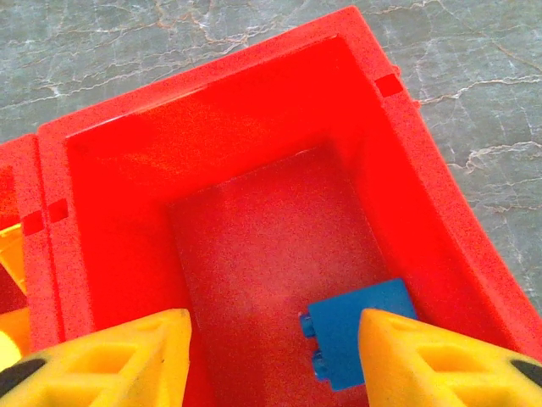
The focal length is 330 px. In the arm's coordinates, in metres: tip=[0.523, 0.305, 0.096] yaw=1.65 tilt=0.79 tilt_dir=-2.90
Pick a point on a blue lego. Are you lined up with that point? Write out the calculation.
Blue lego: pixel (332, 320)
Going straight down, the gripper lands at: (299, 319)
Offset right in the picture: about 0.016 m
Offset up in the picture: about 0.001 m
Picture right, in the arm's axes = (cos(yaw), sin(yaw)) = (cos(1.65), sin(1.65)) = (-0.079, 0.997)
Picture up, in the arm's axes = (-sin(yaw), cos(yaw)) = (-0.997, -0.079)
Move = offset right * picture right + offset up * picture up = 0.016 * (-0.079, 0.997) + 0.001 * (-0.997, -0.079) = (-0.002, 0.016) m
Target = tip + move = (0.523, 0.305) + (-0.002, 0.016) = (0.521, 0.321) m
Length of the move = sqrt((-0.002)^2 + 0.016^2) = 0.016 m
Lined up (within 0.02 m)? 0.016 < 0.02, so yes
